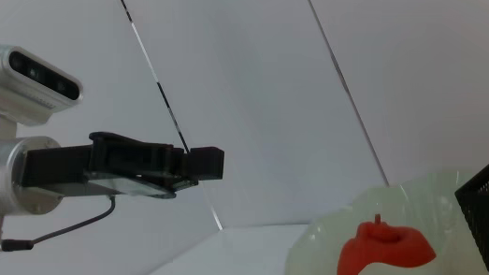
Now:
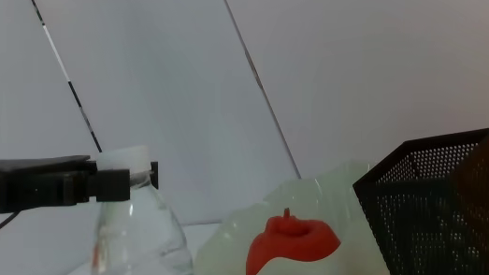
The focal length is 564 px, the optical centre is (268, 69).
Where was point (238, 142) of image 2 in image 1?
[323, 146]
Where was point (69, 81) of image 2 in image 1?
[158, 82]
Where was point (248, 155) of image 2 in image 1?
[332, 159]
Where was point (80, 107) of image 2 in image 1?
[169, 107]
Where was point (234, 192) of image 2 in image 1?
[317, 195]
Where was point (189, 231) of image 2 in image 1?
[276, 231]
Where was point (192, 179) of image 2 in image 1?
[275, 181]
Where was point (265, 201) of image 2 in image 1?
[352, 206]
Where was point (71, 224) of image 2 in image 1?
[160, 220]
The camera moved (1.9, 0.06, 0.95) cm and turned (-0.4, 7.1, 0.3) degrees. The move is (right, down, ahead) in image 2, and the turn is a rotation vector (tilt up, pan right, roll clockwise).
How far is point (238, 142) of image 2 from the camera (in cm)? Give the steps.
In image 1: (323, 146)
Lens distortion: small
With the camera's turn undone = (323, 146) rotated by (0.4, -7.1, -0.3) degrees = (253, 142)
Disparity in x = 253 - 238 = 15 px
Pixels from centre = 253 - 268 = -15 px
Depth = (focal length * move right - pixels from centre * move ahead) / disparity = (564 * 1.9 - (-15) * 0.95) / 15 = (1071.6 - (-14.25)) / 15 = 1085.85 / 15 = 72.4 cm
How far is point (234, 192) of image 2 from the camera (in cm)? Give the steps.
In image 1: (317, 195)
Lens distortion: small
With the camera's turn undone = (317, 195) rotated by (0.4, -7.1, -0.3) degrees = (248, 190)
Disparity in x = 248 - 234 = 14 px
Pixels from centre = 248 - 268 = -20 px
Depth = (focal length * move right - pixels from centre * move ahead) / disparity = (564 * 1.9 - (-20) * 0.95) / 14 = (1071.6 - (-19)) / 14 = 1090.6 / 14 = 77.9 cm
